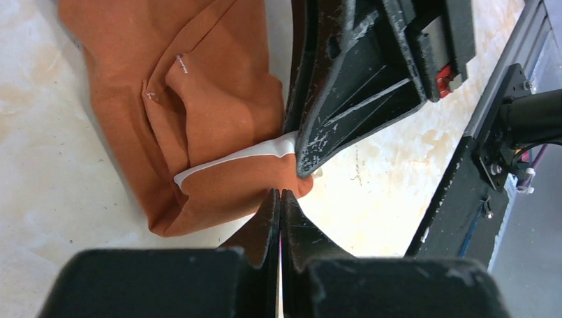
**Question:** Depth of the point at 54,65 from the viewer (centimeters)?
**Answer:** Somewhere near 13.0 cm.

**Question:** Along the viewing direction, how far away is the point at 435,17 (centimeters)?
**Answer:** It's roughly 11.7 cm from the lens.

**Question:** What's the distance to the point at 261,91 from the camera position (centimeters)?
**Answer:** 17.1 cm, roughly.

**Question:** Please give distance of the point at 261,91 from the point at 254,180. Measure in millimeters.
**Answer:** Just about 53 mm.

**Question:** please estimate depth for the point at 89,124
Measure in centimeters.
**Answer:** Roughly 13.7 cm from the viewpoint.

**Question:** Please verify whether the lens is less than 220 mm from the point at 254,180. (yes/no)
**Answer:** yes

